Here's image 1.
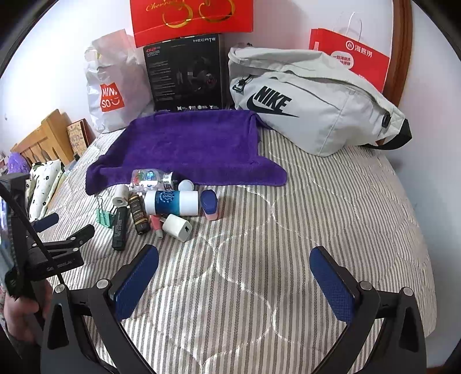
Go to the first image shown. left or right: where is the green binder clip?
left
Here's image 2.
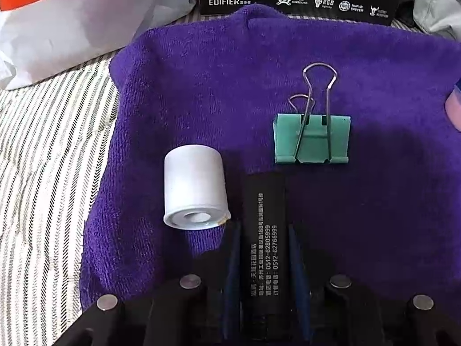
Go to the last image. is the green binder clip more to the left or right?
right
